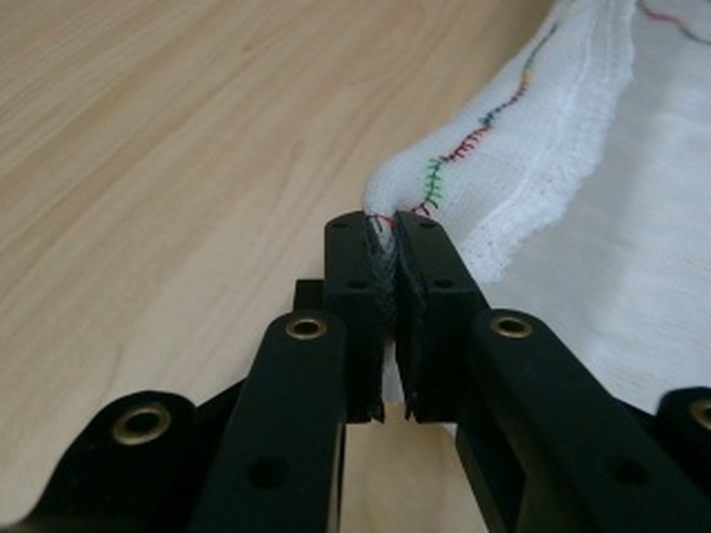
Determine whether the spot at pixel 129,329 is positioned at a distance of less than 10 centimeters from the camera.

Nope

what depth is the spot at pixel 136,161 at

21.4 centimeters

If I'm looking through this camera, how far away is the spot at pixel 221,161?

21.4 centimeters

